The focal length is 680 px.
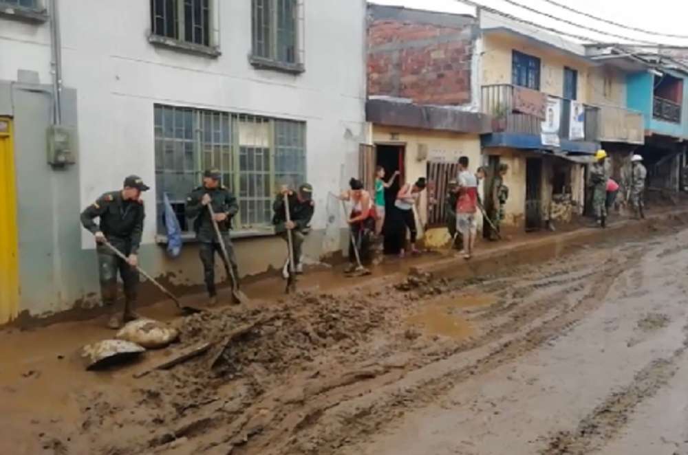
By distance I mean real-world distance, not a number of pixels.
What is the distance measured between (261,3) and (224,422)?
694 centimetres

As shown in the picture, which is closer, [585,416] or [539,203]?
[585,416]

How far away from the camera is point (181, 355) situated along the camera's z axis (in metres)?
6.37

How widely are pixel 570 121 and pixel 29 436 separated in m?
17.3

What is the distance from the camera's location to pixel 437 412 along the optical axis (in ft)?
18.2

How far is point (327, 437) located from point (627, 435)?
2255mm

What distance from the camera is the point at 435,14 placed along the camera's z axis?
56.0 feet

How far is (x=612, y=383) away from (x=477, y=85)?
11.6m

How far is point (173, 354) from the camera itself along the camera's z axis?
21.1 feet

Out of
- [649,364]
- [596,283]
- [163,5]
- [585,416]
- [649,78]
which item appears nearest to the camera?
[585,416]

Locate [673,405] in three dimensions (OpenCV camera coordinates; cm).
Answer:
(277, 150, 568)

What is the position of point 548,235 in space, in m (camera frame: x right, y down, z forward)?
(5.17, 0.20, 17.09)

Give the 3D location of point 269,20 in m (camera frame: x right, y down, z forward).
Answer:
(-1.14, -3.18, 10.38)

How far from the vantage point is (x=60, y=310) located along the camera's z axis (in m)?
7.54

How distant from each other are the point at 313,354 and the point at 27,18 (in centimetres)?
459

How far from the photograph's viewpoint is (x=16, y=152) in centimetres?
704

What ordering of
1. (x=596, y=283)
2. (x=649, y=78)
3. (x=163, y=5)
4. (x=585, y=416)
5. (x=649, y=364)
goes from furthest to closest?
(x=649, y=78)
(x=596, y=283)
(x=163, y=5)
(x=649, y=364)
(x=585, y=416)

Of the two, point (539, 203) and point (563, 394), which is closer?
point (563, 394)

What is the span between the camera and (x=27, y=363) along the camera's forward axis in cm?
618

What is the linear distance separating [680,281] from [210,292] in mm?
7811

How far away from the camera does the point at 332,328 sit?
25.2 ft

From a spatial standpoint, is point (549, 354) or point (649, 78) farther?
point (649, 78)

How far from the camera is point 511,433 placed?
5.11 meters
